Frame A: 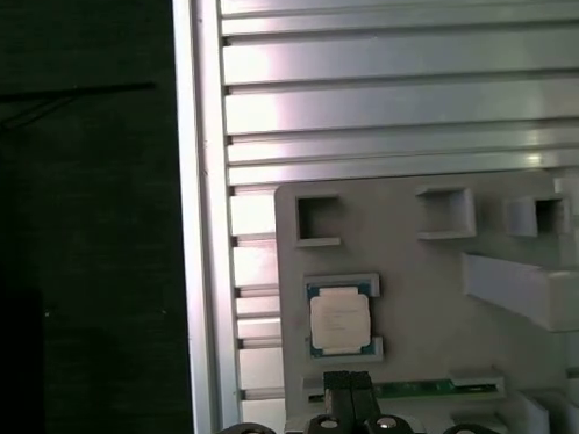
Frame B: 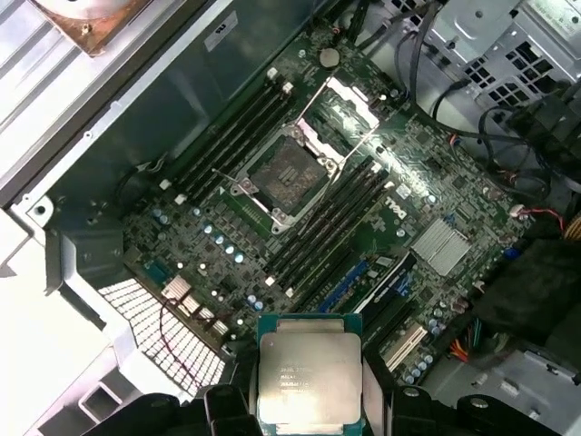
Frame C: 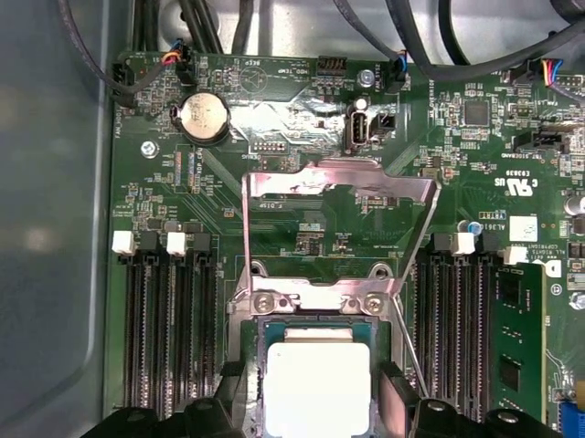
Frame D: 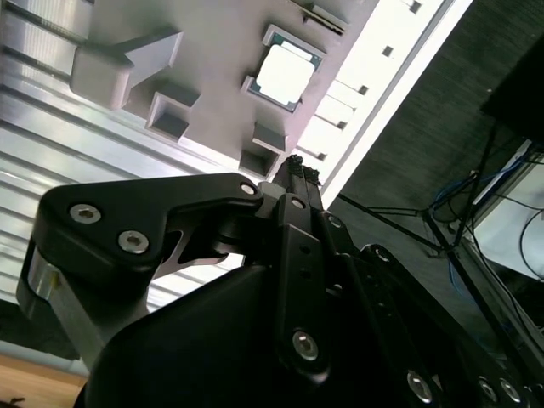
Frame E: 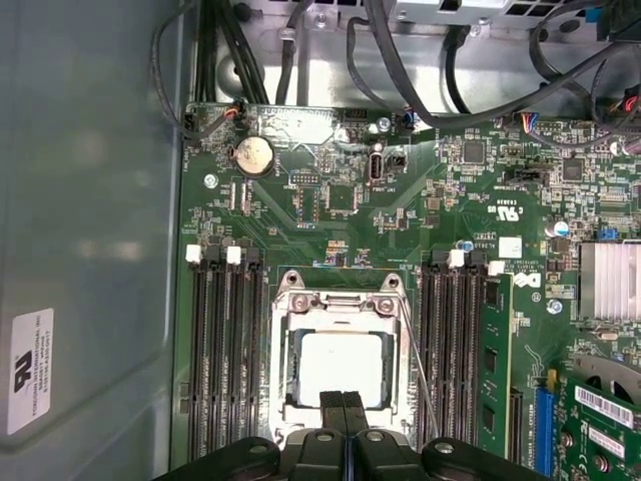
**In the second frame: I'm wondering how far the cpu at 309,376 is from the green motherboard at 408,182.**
26.3 centimeters.

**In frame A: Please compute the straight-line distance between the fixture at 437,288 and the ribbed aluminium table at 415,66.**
17.6 centimeters.

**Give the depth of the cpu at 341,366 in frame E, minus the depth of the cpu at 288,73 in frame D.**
-9.1 centimeters.

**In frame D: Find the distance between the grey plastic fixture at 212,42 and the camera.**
30.3 centimeters.

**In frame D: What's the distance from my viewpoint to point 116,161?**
37.5 centimeters.

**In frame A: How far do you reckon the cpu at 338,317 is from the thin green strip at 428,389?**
8.5 centimeters.

